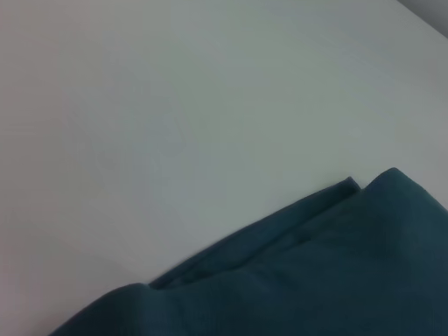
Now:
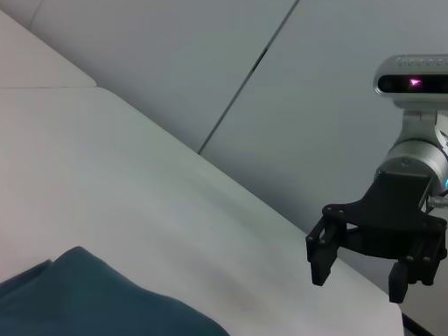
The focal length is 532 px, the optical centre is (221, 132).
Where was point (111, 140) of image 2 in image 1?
[384, 40]
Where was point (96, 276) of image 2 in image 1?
[422, 208]
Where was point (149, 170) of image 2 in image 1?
[429, 78]
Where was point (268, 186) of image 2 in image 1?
out of view
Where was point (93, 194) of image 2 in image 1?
[375, 103]
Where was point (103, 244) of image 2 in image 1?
[397, 163]
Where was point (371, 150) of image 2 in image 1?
out of view
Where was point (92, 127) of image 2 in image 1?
[362, 24]
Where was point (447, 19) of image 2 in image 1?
out of view
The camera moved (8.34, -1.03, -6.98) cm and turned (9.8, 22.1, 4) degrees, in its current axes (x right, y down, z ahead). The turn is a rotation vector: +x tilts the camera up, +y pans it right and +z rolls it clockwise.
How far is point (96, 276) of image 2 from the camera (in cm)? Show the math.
In image 1: (422, 208)
Lens distortion: small
Corrected for the turn = (422, 208) rotated by (-9.8, -22.1, -4) degrees = (219, 290)
Parallax in x = 219 − 96 = 123 px
Pixels from centre = 219 − 221 = -2 px
Depth = (focal length × move right − pixels from centre × move ahead) ÷ parallax = (532 × 8.34 − (-2) × (-6.98)) ÷ 123 = (4436.88 − 13.96) ÷ 123 = 4422.92 ÷ 123 = 36.0 cm
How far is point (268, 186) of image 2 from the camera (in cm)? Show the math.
In image 1: out of view, so can't triangulate
Depth ≈ 90.8 cm
